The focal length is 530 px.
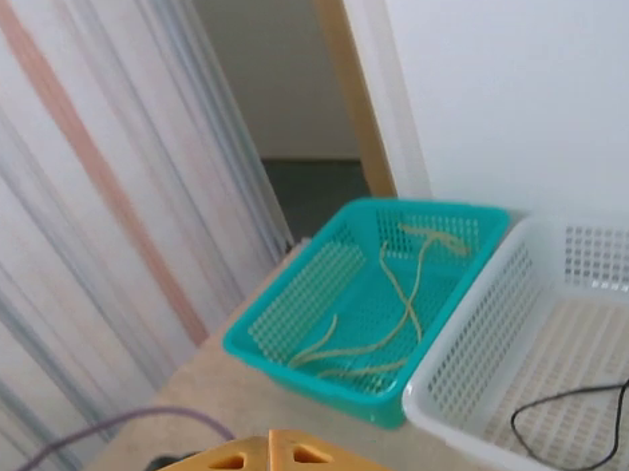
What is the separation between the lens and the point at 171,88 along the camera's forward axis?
847 millimetres

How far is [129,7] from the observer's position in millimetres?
777

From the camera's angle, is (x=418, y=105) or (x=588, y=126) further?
(x=418, y=105)

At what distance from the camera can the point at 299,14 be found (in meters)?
2.624

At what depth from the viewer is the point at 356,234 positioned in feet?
2.847

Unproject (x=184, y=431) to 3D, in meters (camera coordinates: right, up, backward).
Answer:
(-0.184, -0.277, -0.716)

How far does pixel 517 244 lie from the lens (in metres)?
0.665

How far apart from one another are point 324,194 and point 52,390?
2.246 meters

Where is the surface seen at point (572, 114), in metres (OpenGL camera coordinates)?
(0.307, 0.144, -0.669)

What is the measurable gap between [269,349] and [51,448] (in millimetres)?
368

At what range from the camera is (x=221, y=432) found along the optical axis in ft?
2.305

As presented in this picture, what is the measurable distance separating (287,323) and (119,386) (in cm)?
30.9

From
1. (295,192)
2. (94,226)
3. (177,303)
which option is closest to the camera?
(94,226)

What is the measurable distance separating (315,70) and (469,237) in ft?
7.240

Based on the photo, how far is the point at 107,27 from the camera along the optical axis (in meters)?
0.755

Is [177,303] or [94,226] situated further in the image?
[177,303]

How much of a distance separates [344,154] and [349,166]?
7.4cm

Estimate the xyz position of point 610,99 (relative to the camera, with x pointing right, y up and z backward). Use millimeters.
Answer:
(332, 152, -633)

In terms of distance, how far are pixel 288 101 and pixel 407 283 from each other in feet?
7.847

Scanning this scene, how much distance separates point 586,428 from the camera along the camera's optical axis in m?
0.544

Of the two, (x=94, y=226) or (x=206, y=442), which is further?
(x=94, y=226)

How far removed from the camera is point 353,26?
2.542 ft

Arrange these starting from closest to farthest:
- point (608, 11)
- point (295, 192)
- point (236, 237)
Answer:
point (608, 11), point (236, 237), point (295, 192)
